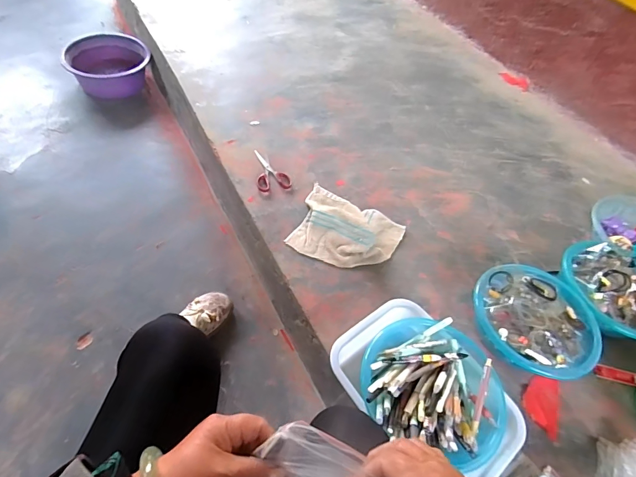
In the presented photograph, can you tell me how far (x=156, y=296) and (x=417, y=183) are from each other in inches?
28.64

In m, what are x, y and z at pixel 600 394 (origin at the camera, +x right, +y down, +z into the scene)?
(0.544, 0.302, 0.784)

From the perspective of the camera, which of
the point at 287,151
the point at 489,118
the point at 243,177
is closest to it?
the point at 243,177

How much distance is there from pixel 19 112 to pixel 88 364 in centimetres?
89.7

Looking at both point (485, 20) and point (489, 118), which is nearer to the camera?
point (489, 118)

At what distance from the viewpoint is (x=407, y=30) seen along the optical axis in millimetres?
1610

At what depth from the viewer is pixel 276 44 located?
1322mm

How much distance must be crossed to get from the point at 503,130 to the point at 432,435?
3.494ft

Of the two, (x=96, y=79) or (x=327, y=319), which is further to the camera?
(x=96, y=79)

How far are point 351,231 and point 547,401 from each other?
18.80 inches

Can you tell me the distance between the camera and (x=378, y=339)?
0.643m

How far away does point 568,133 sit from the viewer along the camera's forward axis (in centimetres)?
127.5

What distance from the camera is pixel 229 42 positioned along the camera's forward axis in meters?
1.306

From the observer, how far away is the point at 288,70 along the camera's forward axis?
1227 millimetres

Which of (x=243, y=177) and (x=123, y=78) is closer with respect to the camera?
(x=243, y=177)

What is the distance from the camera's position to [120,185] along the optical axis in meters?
1.059

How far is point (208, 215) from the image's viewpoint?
1033mm

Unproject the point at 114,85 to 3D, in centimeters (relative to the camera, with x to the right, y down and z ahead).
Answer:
(-70.8, -53.2, 124.2)

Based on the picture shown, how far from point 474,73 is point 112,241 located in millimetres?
1371

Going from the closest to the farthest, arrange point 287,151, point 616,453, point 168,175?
point 616,453
point 287,151
point 168,175

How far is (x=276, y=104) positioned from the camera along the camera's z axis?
1.122 metres

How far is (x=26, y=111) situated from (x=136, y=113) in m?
0.334

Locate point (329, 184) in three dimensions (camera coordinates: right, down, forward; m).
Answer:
(0.026, -0.137, 0.961)
